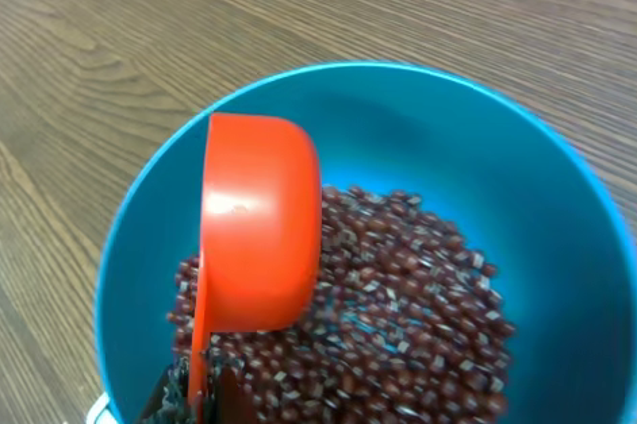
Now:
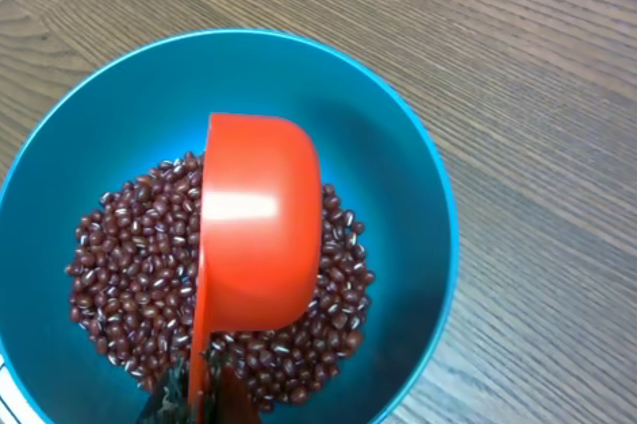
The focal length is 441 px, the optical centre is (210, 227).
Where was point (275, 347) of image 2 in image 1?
[398, 408]
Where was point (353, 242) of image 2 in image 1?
[485, 287]
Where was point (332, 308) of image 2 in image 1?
[463, 364]
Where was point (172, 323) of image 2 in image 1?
[280, 376]
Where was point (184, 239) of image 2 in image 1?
hidden
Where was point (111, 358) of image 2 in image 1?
hidden
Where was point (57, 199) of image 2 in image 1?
[158, 245]
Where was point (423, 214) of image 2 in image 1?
[586, 261]
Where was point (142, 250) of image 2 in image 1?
hidden
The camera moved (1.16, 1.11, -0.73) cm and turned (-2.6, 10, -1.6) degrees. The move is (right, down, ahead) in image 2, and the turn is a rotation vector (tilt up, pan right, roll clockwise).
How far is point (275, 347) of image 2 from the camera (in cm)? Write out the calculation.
Match in image 1: (398, 408)
Lens distortion: small
Without the rotation = (398, 408) rotated by (2.6, -10, 1.6) degrees = (306, 380)
Parallax in y = 380 - 347 = 33 px
Pixels from centre = 380 - 227 = 153 px
Depth = (focal length * move down - pixels from centre * move ahead) / parallax = (441 * 1.11 - 153 * (-0.73)) / 33 = (489.51 - (-111.69)) / 33 = 601.2 / 33 = 18.2 cm
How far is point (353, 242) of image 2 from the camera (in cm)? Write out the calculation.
Match in image 1: (485, 287)
Lens distortion: small
Without the rotation = (485, 287) rotated by (2.6, -10, 1.6) degrees = (385, 268)
Parallax in x = 385 - 353 = 32 px
Pixels from centre = 385 - 210 = 175 px
Depth = (focal length * move right - pixels from centre * move ahead) / parallax = (441 * 1.16 - 175 * (-0.73)) / 32 = (511.56 - (-127.75)) / 32 = 639.31 / 32 = 20.0 cm
